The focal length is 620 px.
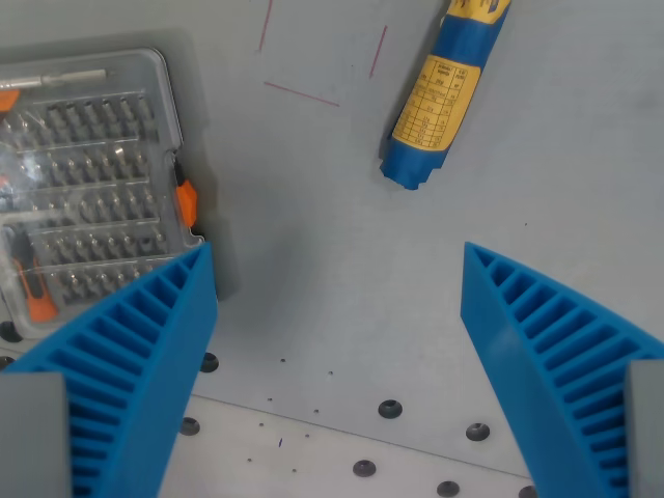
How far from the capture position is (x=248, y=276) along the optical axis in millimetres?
419

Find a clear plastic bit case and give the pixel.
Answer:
(88,187)

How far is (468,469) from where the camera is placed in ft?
1.599

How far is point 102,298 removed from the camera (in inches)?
15.81

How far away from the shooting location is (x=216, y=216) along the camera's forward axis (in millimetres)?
401

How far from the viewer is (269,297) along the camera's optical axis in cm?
42.6

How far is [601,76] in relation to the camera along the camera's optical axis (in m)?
0.362

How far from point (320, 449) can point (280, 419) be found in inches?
1.60

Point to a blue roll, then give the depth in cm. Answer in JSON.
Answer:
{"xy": [441, 99], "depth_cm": 33.5}

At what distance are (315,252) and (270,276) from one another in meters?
0.036

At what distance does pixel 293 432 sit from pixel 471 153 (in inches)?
9.64

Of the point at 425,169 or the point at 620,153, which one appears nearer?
the point at 425,169

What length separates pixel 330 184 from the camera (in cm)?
39.1

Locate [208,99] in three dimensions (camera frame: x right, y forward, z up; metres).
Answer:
(-0.075, 0.369, 0.092)

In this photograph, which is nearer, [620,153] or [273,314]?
[620,153]

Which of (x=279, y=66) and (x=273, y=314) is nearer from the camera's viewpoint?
(x=279, y=66)

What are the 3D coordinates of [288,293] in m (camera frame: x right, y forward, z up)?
(-0.032, 0.425, -0.026)

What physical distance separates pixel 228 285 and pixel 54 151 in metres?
0.134

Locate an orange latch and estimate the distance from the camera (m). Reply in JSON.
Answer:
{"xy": [186, 202], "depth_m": 0.380}

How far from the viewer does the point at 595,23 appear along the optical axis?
35.0 centimetres
